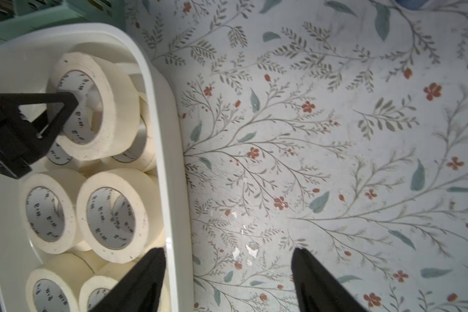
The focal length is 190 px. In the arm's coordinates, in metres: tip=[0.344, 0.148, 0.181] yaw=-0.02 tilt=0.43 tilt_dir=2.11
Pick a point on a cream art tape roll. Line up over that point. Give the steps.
Cream art tape roll: at (115, 239)
Where the gripper would land: (262, 178)
Offset right in the image ≈ -0.203 m
Offset up in the image ≈ -0.083 m
Image right, in the arm's axes = (cos(yaw), sin(yaw)) = (cos(-0.02), sin(-0.02)) = (1.000, -0.020)
Image up, in the arm's axes = (-sin(yaw), cos(yaw)) = (0.020, 1.000)
Move = offset right × image right + offset up × image up = -0.203 × (1.000, -0.020) + (-0.083) × (0.020, 1.000) = (-0.205, -0.079) m
Goal = tip + move = (0.344, 0.148) + (-0.205, -0.079) = (0.139, 0.069) m
Distance to move = √((-0.205)² + (-0.079)²) = 0.220 m
Lined up before the move (within 0.02 m)? 0.220 ≥ 0.02, so no
